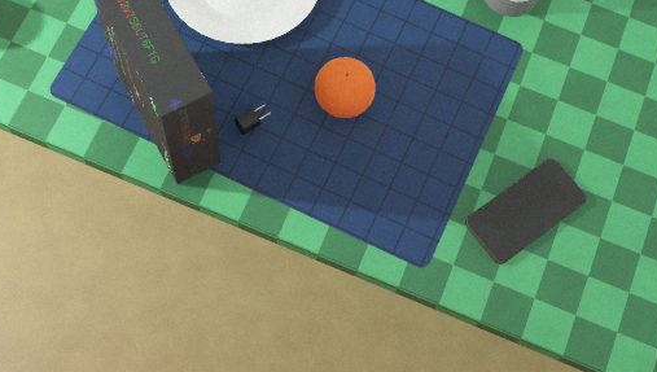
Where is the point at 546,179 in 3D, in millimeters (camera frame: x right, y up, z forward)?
(272, 8, 1248)

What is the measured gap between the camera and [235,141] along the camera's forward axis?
4.092 ft

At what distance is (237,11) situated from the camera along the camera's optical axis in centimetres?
130.3

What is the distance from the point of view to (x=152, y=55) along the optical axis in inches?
41.15

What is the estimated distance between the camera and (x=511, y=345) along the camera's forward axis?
1824 millimetres

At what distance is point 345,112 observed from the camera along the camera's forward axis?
4.010 feet

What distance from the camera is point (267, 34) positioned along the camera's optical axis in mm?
1279

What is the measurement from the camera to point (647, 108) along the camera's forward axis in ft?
4.26

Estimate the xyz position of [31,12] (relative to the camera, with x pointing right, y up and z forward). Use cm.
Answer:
(-38.7, 22.6, 128.9)

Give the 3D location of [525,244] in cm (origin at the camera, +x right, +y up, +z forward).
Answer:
(24.0, -7.1, 121.9)

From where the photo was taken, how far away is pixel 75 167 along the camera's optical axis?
1.88 meters

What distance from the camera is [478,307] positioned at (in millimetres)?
1198
